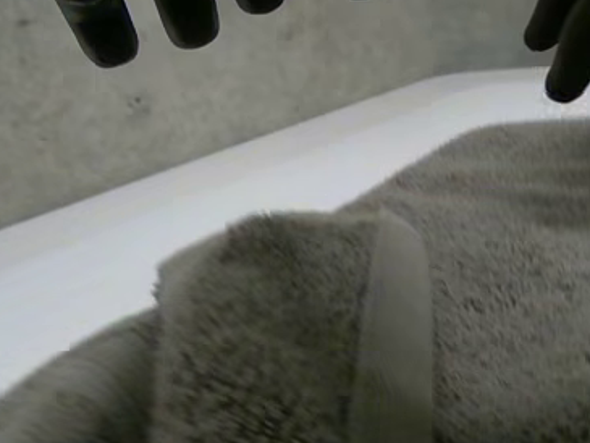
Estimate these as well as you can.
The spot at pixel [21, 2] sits 60.1 cm from the camera.
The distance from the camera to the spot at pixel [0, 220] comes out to 61.1 cm.
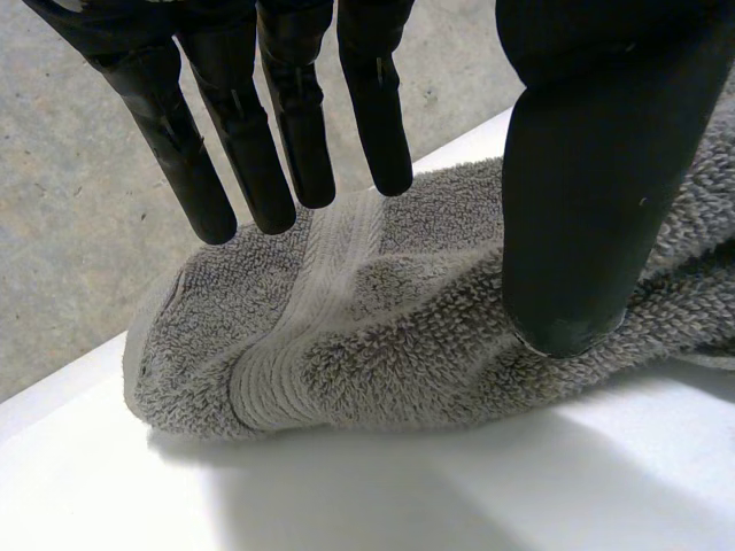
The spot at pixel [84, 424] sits 35.9 cm from the camera.
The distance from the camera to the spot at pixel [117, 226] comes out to 48.9 cm.
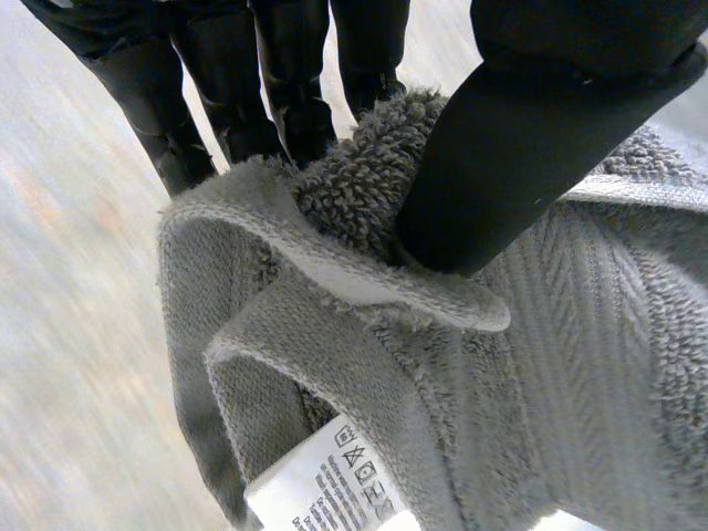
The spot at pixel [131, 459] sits 49.5 cm from the camera.
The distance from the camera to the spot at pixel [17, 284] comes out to 45.9 cm.
